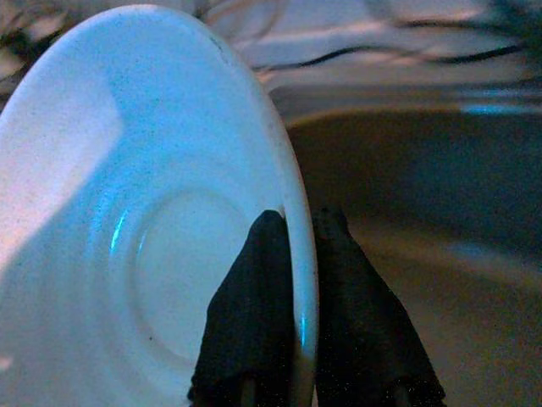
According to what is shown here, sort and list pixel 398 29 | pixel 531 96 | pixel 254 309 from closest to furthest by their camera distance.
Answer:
1. pixel 254 309
2. pixel 531 96
3. pixel 398 29

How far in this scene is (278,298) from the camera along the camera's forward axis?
6.4cm

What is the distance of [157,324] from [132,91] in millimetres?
95

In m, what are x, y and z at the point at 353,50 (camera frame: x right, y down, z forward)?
(0.095, -0.169, 0.384)

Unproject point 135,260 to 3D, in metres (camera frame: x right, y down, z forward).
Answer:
(-0.060, 0.027, 0.152)

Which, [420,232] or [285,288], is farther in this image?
[420,232]

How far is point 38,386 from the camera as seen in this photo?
0.477ft

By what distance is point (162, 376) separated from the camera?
0.446 feet

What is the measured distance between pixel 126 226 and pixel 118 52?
74 mm

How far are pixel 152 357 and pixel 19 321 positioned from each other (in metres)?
0.07

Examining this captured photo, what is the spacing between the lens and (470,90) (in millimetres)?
297

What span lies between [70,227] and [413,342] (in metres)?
0.16

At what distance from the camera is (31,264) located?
0.16 m

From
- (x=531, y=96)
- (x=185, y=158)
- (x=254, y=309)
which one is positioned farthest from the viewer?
(x=531, y=96)

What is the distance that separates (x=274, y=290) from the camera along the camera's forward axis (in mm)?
65

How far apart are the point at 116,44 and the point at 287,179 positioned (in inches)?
3.44

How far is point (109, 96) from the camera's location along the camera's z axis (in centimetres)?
13.6

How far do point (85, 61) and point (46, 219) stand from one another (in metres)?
0.08

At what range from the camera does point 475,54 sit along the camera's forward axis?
31.5 cm

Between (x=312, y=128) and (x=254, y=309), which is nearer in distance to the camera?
(x=254, y=309)

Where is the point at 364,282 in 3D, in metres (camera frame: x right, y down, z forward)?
(0.018, 0.016, 0.065)

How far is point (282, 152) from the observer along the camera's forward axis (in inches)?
2.80

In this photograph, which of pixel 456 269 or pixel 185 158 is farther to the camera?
pixel 456 269
